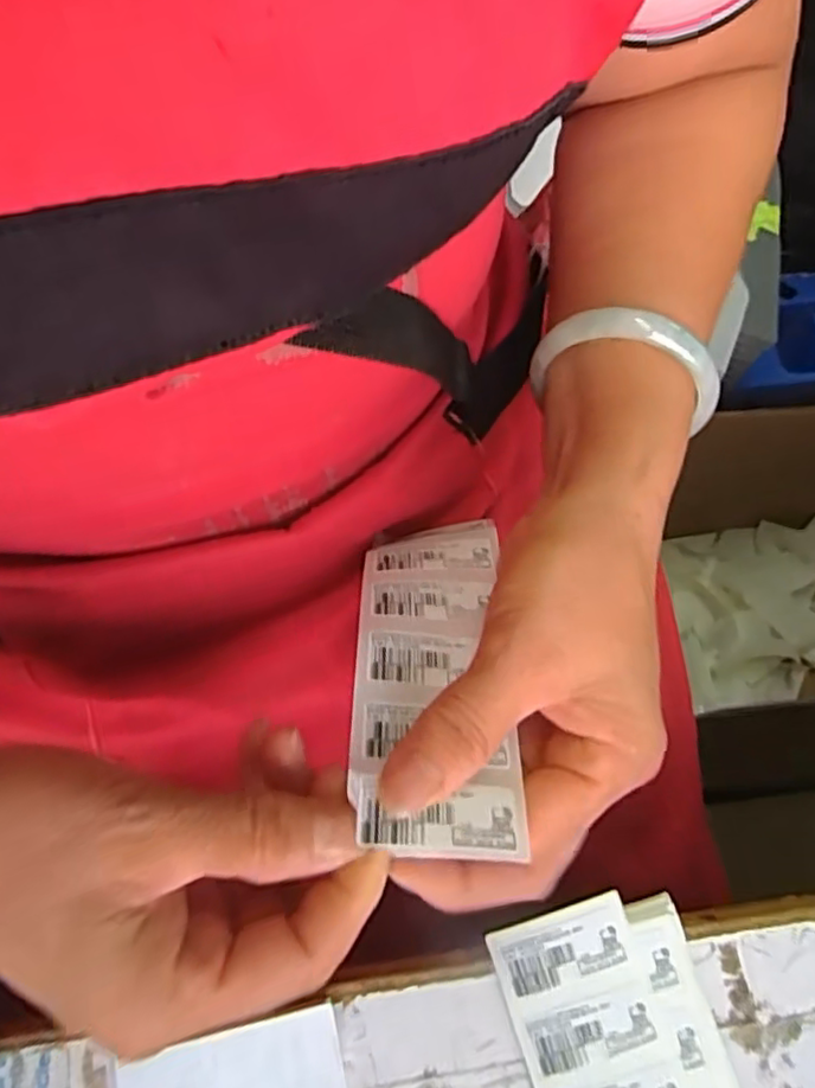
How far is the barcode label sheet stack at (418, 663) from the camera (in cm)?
24.6
